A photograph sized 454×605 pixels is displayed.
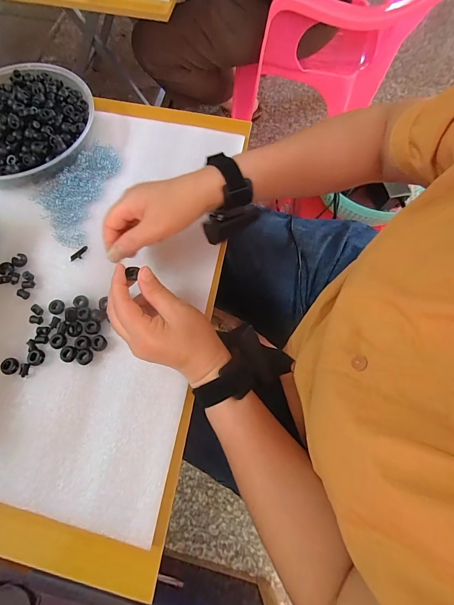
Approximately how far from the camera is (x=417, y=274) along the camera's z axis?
257 millimetres

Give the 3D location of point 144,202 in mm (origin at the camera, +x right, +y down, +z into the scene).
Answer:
(-89, -108, 323)

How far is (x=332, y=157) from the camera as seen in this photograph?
360 millimetres

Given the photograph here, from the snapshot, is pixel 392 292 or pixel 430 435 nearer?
pixel 430 435

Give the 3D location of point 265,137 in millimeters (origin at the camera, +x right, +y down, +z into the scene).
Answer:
(129, -572, 1060)

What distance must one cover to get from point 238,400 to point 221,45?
784mm

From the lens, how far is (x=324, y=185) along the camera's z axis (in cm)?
38.2

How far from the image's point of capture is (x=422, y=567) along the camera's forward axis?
213mm

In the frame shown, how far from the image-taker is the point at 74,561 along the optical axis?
322mm

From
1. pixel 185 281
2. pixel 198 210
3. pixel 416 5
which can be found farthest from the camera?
pixel 416 5

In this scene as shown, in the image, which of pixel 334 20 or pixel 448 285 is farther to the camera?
pixel 334 20

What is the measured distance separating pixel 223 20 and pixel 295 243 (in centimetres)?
58.8

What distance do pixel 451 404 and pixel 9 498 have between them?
0.390 metres

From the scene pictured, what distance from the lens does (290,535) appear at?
1.046ft

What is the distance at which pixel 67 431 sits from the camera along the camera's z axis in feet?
1.124

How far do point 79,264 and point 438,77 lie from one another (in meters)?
1.414

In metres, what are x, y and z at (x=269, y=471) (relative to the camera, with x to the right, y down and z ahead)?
(0.035, 0.150, 0.322)

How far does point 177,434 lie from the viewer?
1.170ft

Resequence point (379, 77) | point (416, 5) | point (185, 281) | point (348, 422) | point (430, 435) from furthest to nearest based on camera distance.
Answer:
point (379, 77)
point (416, 5)
point (185, 281)
point (348, 422)
point (430, 435)

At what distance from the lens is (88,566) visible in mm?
321

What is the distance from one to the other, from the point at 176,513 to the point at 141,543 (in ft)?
1.638

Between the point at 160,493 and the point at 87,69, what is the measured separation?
4.461 ft

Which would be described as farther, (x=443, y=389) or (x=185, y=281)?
(x=185, y=281)
